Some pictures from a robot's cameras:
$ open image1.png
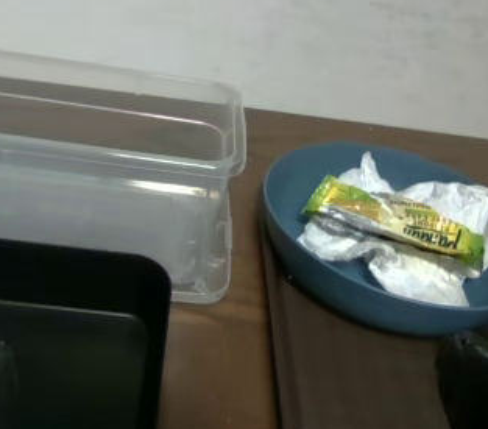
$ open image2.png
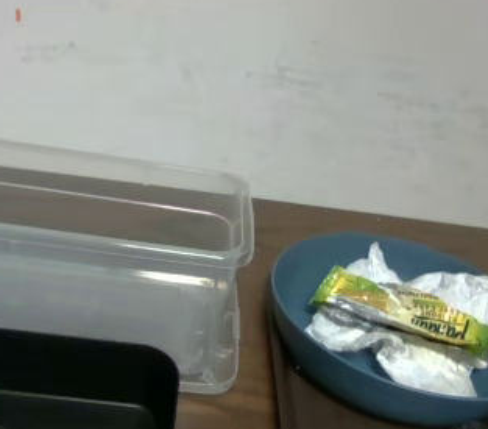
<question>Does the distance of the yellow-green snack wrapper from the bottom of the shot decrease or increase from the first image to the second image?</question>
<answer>decrease</answer>
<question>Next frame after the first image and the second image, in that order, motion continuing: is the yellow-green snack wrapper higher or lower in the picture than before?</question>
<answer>lower</answer>
